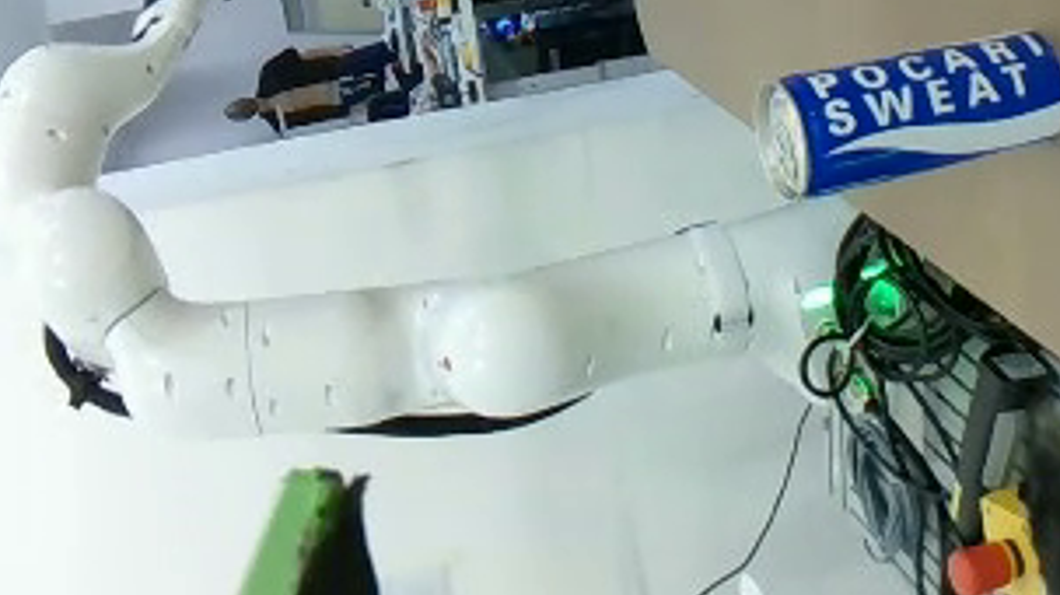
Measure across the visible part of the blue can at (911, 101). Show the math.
Physical size ~ 5.0 cm
Opposite edges: (902, 53), (924, 170)
Size in pixels = sqrt((924 - 902)**2 + (170 - 53)**2) = 119 px
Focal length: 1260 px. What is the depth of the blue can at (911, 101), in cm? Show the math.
Distance = focal length * physical size / size in pixels = 1260 * 5.0 / 119 = 52.9 cm
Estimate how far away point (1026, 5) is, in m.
0.56
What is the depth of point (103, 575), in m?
1.91
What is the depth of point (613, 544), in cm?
228.9
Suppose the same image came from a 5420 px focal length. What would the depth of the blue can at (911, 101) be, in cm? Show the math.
Distance = focal length * physical size / size in pixels = 5420 * 5.0 / 119 = 227.7 cm
